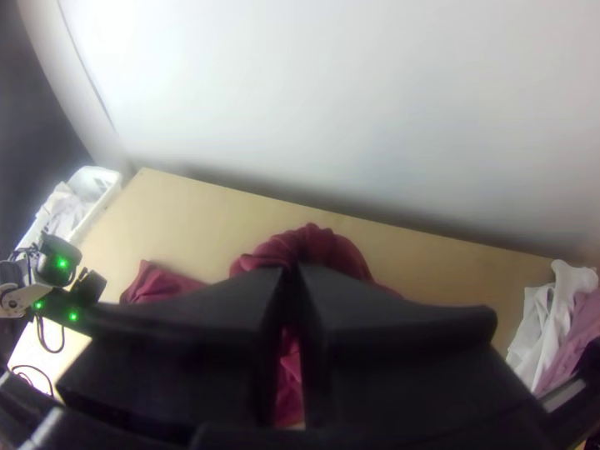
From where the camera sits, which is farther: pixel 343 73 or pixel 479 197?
pixel 479 197

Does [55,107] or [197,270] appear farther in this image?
[55,107]

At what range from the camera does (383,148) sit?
1.759 feet

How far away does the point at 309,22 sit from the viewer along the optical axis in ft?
1.269

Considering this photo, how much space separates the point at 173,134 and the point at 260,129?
13.44 inches

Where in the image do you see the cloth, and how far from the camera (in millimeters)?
[318, 243], 115 millimeters

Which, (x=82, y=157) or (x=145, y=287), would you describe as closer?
(x=145, y=287)

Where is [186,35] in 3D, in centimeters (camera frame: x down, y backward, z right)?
(-40.8, -48.8, -25.0)

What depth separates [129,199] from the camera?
26.82 inches

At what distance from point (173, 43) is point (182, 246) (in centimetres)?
46.6

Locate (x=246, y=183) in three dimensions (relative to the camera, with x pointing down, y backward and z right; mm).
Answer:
(-120, -824, -158)

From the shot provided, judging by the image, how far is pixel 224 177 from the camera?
0.850m

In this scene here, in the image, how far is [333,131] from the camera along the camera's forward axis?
555mm

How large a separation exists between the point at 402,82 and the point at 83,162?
1.714 metres

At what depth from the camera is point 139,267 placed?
0.540m

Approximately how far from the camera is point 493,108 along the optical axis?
0.368m

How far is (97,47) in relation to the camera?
1.992 feet

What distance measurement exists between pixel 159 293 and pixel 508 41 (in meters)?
0.734
